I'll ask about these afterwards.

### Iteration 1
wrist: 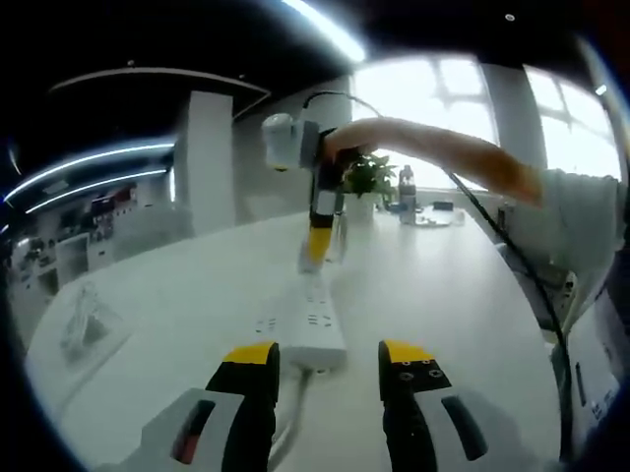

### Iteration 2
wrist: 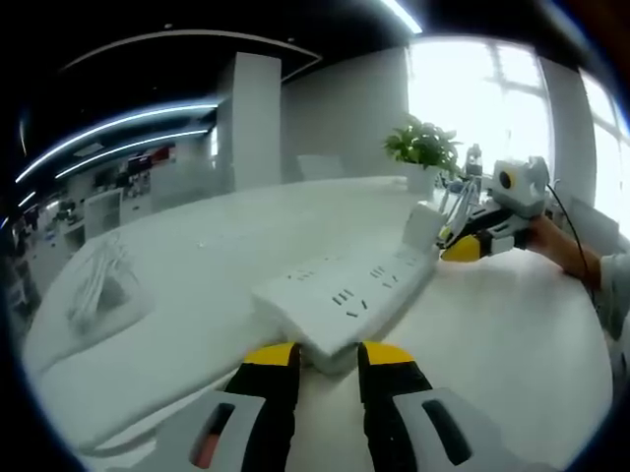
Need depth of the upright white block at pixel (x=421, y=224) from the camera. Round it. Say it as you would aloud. Twenty-one centimetres
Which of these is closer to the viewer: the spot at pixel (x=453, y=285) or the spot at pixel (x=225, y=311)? The spot at pixel (x=225, y=311)
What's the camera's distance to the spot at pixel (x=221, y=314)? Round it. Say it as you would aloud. Sixteen centimetres
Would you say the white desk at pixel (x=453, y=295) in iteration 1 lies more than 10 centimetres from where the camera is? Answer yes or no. Yes
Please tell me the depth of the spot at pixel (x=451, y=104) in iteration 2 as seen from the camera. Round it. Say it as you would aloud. One hundred forty-seven centimetres
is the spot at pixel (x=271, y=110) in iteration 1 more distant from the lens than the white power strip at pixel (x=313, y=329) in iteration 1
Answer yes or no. Yes
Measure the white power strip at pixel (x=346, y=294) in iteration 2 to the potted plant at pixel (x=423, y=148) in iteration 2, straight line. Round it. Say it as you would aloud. Eighty-two centimetres
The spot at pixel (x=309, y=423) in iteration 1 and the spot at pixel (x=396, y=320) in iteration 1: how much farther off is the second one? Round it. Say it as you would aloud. Twelve centimetres
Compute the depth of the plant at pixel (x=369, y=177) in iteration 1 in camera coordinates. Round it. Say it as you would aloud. Eighty-eight centimetres
